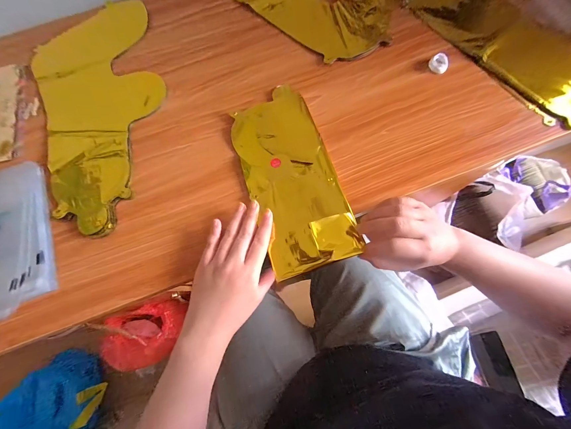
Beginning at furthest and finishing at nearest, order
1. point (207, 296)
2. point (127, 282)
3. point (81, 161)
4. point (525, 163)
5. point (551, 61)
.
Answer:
point (525, 163)
point (551, 61)
point (81, 161)
point (127, 282)
point (207, 296)

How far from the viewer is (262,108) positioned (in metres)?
0.388

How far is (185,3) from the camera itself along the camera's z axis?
458 mm

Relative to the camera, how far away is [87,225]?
1.119 feet

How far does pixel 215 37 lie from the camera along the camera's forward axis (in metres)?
0.438

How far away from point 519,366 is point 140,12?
105.6 centimetres

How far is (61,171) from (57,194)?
0.039 m

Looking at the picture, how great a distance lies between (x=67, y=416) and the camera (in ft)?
3.043

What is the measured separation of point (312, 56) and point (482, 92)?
0.872 feet

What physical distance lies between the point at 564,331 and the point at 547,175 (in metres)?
0.887

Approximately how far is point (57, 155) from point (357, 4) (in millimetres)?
553

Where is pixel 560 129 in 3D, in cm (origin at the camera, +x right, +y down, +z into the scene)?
(39.0, -12.0, 35.5)

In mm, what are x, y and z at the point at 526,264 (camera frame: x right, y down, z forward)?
(308, 64, 320)

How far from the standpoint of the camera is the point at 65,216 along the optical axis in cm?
34.9

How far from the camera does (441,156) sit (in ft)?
1.118

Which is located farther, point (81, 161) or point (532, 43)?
point (532, 43)

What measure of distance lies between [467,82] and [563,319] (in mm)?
344

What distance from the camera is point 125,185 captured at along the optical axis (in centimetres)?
36.2

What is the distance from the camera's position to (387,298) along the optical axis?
0.484 m

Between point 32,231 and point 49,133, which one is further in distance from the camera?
point 49,133

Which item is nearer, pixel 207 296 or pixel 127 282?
pixel 207 296

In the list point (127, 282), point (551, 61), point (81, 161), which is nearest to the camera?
point (127, 282)

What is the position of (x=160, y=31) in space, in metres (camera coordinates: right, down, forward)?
(-0.222, -0.326, 0.445)
